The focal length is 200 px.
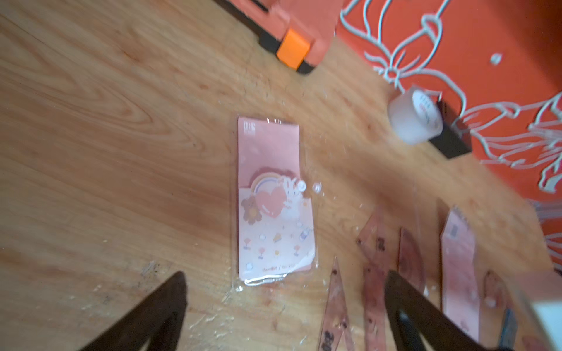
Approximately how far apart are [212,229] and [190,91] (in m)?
0.14

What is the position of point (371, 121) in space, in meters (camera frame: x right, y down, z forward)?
(0.157, -0.082, 0.355)

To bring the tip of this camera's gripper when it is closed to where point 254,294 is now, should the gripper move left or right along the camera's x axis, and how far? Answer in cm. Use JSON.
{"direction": "left", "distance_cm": 2.8}

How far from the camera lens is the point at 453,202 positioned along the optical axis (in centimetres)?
39.9

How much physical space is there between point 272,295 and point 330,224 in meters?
0.10

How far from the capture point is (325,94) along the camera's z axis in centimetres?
32.1

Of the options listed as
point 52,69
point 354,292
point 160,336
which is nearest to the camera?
point 160,336

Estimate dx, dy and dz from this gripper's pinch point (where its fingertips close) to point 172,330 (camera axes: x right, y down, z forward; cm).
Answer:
(-4.8, 1.4, -1.1)

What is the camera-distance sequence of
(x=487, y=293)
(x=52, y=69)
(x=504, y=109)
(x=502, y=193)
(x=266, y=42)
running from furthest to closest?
1. (x=502, y=193)
2. (x=504, y=109)
3. (x=487, y=293)
4. (x=266, y=42)
5. (x=52, y=69)

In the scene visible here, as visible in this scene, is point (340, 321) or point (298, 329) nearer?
point (298, 329)

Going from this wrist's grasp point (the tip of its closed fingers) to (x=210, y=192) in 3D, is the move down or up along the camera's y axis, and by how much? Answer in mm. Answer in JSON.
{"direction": "up", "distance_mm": 30}

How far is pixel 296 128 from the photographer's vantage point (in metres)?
0.26

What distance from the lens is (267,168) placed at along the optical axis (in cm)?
22.9

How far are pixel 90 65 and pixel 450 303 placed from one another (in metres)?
0.53

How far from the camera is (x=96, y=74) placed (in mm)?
182

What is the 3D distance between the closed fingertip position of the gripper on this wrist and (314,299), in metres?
0.14

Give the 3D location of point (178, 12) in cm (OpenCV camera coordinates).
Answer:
(-13.1, -18.2, 24.2)

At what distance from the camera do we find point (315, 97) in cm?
30.8

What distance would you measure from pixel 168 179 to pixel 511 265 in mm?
676

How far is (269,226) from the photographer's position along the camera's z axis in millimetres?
202

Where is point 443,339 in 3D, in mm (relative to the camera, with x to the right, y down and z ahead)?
(49, 49, 61)

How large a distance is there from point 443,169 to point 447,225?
0.13 m

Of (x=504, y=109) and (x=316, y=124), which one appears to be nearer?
(x=316, y=124)

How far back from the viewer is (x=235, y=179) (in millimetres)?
210

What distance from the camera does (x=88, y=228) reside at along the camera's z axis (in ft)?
0.48

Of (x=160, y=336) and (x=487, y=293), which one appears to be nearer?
(x=160, y=336)

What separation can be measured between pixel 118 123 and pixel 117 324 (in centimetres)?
17.1
